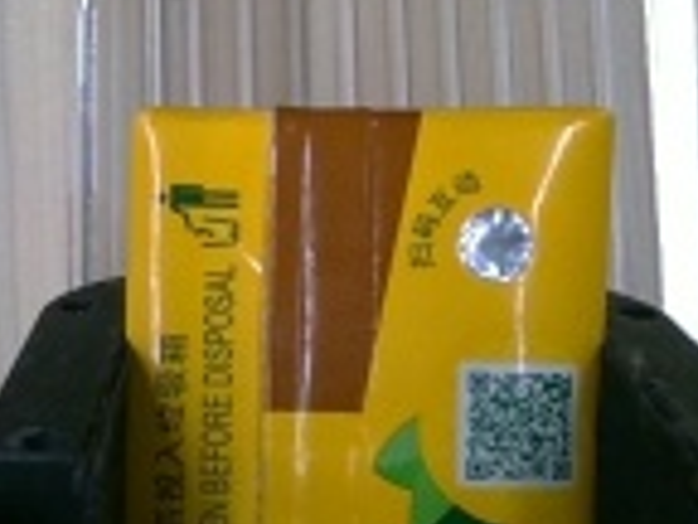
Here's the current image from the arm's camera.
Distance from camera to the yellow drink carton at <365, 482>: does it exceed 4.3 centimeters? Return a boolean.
True
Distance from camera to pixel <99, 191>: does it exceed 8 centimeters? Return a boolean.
True
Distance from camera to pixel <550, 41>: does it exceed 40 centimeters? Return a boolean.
False
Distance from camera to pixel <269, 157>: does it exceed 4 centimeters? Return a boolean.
True
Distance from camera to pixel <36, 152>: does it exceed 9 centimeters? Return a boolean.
True
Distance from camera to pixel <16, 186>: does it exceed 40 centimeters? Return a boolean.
False
